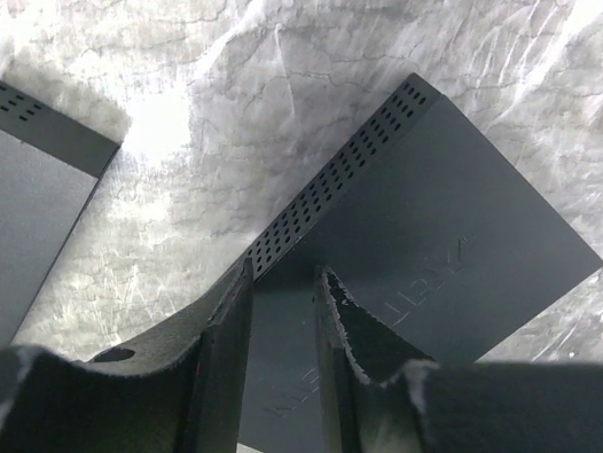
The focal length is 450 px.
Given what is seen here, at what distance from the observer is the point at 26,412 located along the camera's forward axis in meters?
0.035

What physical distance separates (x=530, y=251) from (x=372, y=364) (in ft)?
0.347

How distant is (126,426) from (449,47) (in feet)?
0.450

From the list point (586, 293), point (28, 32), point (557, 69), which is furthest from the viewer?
point (586, 293)

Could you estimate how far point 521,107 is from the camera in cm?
15.4

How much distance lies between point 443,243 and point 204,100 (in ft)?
0.296

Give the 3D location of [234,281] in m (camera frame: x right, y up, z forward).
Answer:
(-0.018, -0.015, 0.124)

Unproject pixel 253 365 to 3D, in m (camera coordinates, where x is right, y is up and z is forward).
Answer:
(-0.018, -0.053, 0.171)

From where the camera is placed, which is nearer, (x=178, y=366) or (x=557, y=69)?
(x=178, y=366)

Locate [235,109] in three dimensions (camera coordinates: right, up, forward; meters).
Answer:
(-0.021, 0.038, 0.144)

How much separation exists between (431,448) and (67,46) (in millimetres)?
141

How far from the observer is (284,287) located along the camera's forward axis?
0.503ft

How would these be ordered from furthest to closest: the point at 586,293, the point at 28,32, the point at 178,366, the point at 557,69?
the point at 586,293 → the point at 557,69 → the point at 28,32 → the point at 178,366

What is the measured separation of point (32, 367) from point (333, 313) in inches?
2.80

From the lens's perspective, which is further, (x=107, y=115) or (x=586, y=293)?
(x=586, y=293)

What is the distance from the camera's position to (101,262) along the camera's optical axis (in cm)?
16.9

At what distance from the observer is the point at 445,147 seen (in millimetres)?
131

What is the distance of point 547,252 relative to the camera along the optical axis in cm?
15.4

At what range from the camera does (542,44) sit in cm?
14.3

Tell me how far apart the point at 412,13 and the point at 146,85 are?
8.4cm

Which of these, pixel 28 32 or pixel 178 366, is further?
pixel 28 32

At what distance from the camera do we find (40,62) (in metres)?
0.130

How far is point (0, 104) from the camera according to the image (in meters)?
0.123
